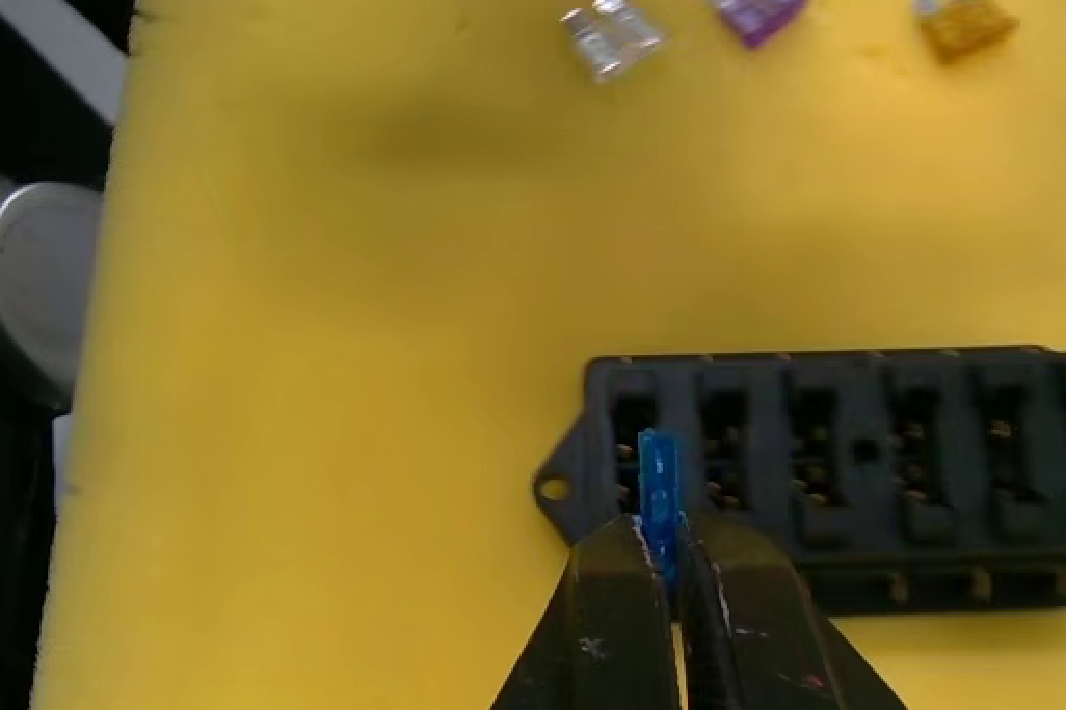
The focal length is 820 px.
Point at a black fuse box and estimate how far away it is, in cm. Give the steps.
Pixel: (859, 474)
Edge pixels: (832, 350), (839, 612)
Apparent size = √((839 − 832)² + (612 − 350)²) = 262 px
Actual size ≈ 4.5 cm
Depth = focal length × actual size / apparent size = 820 × 4.5 / 262 = 14.1 cm
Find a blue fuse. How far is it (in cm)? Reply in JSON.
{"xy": [655, 482], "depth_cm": 10.7}
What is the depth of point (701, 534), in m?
0.091
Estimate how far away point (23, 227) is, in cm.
32.5
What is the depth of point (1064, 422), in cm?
13.1
